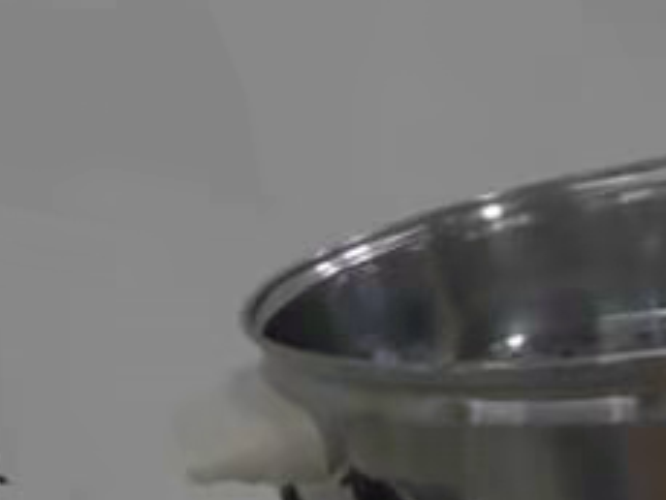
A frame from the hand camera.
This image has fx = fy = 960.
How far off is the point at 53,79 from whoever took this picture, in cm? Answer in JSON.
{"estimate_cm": 59.8}
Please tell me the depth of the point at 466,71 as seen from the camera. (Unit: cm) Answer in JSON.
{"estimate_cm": 71.4}
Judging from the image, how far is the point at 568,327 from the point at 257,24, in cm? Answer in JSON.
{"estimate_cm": 29.8}
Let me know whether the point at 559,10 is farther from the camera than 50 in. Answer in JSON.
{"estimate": false}
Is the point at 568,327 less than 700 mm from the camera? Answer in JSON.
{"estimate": true}
